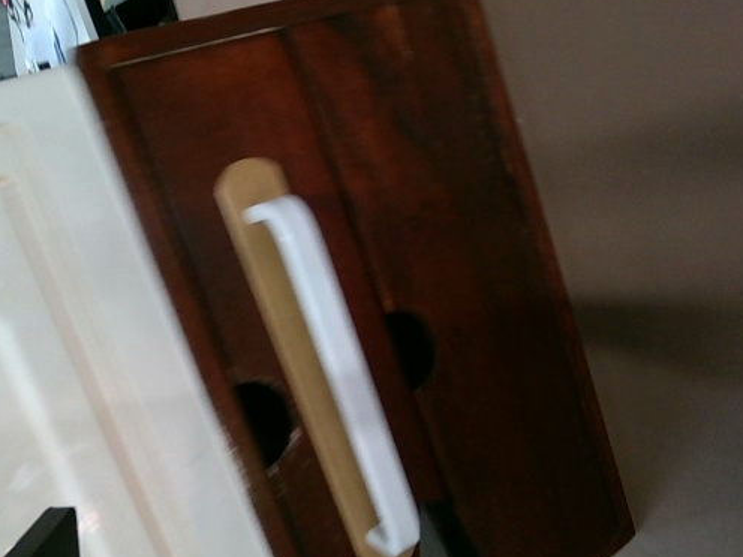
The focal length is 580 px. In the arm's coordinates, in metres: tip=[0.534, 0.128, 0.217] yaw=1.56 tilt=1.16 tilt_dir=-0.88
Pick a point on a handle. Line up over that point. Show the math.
Handle: pixel (337, 366)
Where the gripper would land: (718, 228)
Offset right in the image ~ -0.044 m
Offset up in the image ~ -0.035 m
Image right, in the arm's axes = (cos(yaw), sin(yaw)) = (cos(1.56), sin(1.56)) = (0.011, 1.000)
Image up, in the arm's axes = (-sin(yaw), cos(yaw)) = (-1.000, 0.011)
Move = offset right * image right + offset up * image up = -0.044 * (0.011, 1.000) + (-0.035) * (-1.000, 0.011) = (0.035, -0.044) m
Goal = tip + move = (0.534, 0.128) + (0.035, -0.044) = (0.569, 0.084) m
Length of the move = sqrt(0.035**2 + (-0.044)**2) = 0.056 m
Already lined up (within 0.02 m)? 0.056 >= 0.02, so no
